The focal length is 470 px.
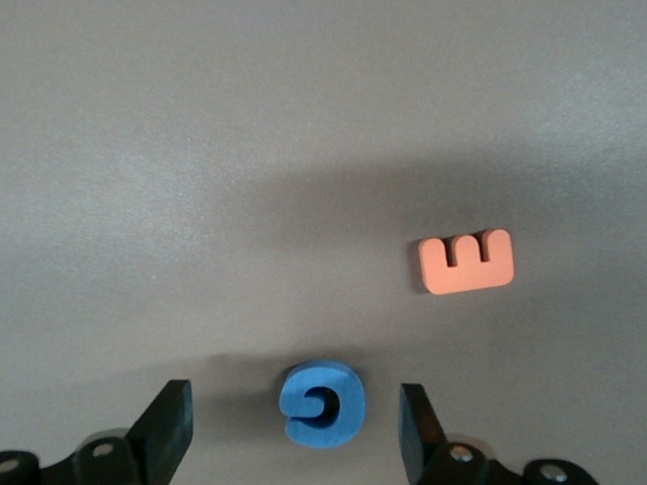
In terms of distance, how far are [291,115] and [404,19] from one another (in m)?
0.054

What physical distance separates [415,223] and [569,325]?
0.071 m

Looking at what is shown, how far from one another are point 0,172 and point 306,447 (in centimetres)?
15.7

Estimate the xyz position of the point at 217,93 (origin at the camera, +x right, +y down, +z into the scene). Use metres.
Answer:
(-0.039, -0.055, 0.169)

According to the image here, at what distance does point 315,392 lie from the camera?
0.579ft

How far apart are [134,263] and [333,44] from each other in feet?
0.360

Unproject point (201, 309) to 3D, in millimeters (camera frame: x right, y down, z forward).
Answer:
(-46, 26, 176)

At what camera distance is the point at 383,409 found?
7.06 inches

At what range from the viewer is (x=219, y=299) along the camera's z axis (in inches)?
6.93

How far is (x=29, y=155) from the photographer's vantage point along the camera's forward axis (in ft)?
0.563

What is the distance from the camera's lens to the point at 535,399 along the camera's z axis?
17.8 centimetres

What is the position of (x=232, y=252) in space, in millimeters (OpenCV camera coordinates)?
(-34, 4, 174)

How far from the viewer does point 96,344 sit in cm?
17.8

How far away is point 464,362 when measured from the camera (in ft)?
0.581

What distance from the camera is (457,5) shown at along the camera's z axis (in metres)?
0.166

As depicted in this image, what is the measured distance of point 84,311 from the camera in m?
0.177

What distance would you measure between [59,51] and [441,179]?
14.8 centimetres
